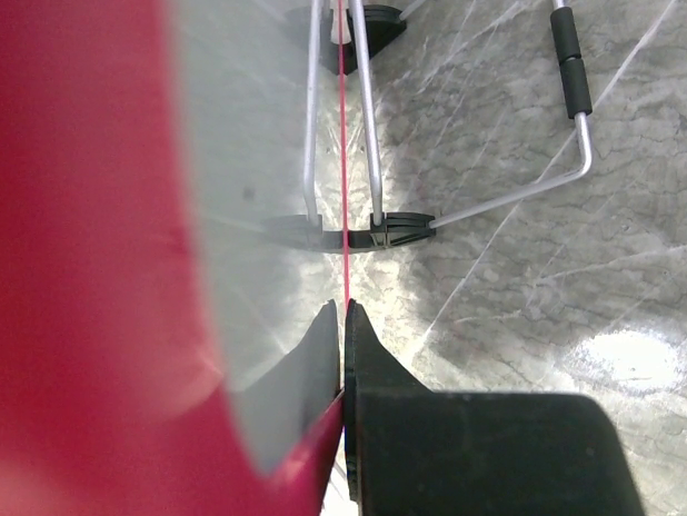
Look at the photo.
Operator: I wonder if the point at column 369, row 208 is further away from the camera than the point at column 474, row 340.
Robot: yes
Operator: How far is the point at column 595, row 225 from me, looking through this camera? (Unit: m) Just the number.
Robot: 0.200
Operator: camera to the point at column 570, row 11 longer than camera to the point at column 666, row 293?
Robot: yes
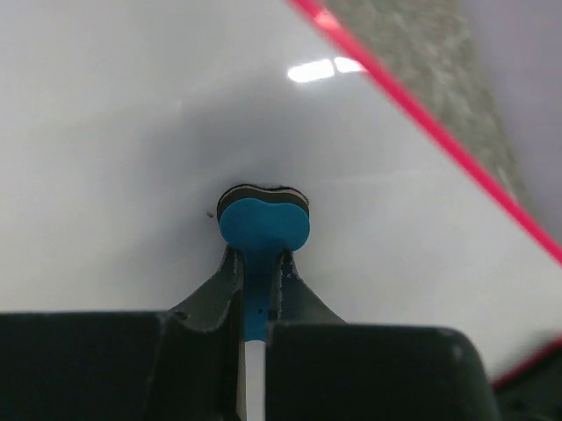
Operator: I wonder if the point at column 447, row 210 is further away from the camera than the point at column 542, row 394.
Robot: no
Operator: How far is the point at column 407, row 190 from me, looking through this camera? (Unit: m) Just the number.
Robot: 0.144
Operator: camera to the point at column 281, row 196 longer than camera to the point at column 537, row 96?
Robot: no
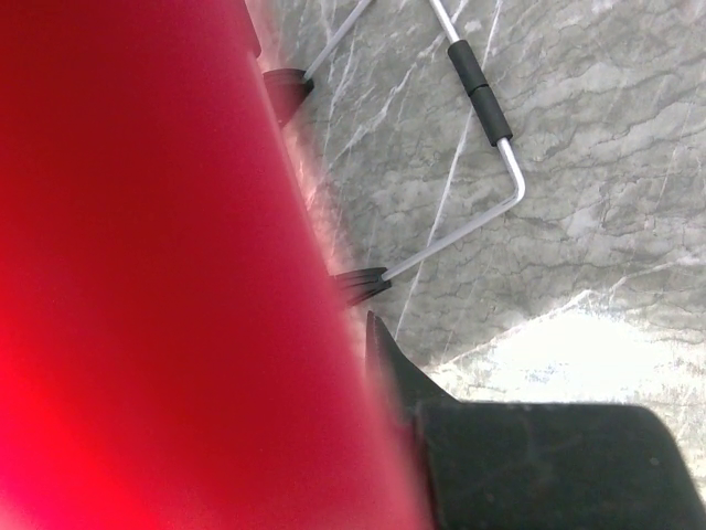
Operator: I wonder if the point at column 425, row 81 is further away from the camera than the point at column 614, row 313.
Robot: yes
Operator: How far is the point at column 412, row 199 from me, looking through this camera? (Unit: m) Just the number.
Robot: 0.245
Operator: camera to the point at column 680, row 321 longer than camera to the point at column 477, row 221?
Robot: no
